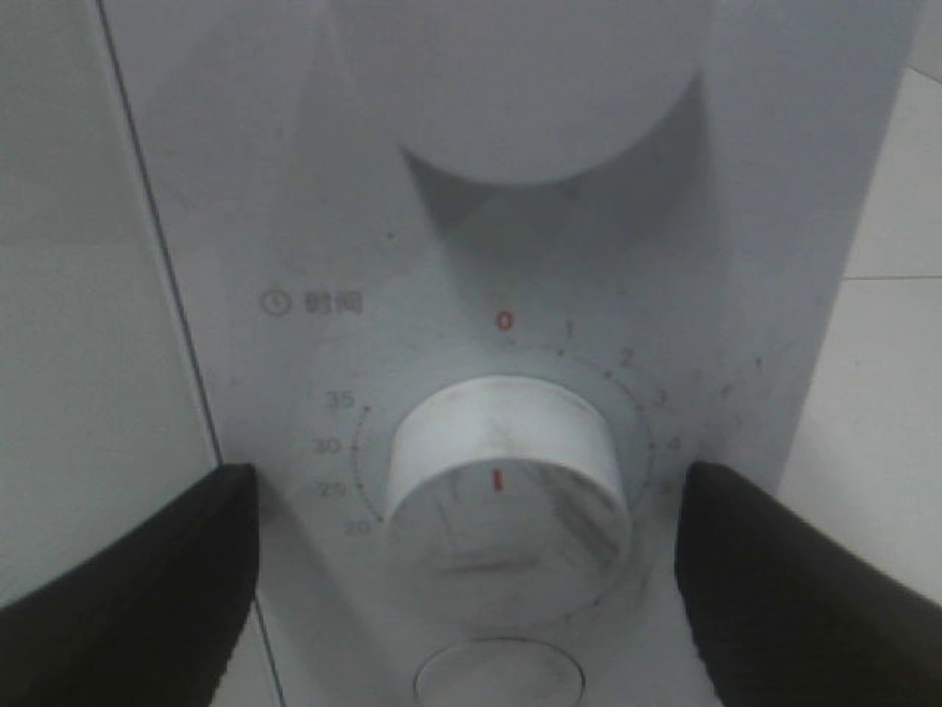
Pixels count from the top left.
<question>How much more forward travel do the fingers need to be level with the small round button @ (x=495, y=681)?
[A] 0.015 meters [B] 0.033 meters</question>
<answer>[A] 0.015 meters</answer>
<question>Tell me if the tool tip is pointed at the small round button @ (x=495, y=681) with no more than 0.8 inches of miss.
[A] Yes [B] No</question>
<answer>[B] No</answer>
